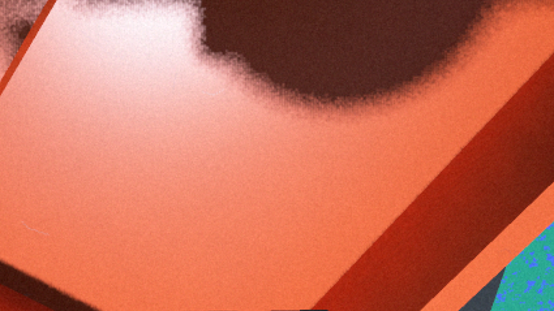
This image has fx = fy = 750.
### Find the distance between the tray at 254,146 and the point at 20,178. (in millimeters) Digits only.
59

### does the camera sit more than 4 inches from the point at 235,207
Yep.

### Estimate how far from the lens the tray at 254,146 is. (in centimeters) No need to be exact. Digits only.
18

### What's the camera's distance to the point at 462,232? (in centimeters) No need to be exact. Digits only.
17

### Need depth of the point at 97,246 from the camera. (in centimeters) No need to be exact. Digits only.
20

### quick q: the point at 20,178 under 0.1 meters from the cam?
Nope.

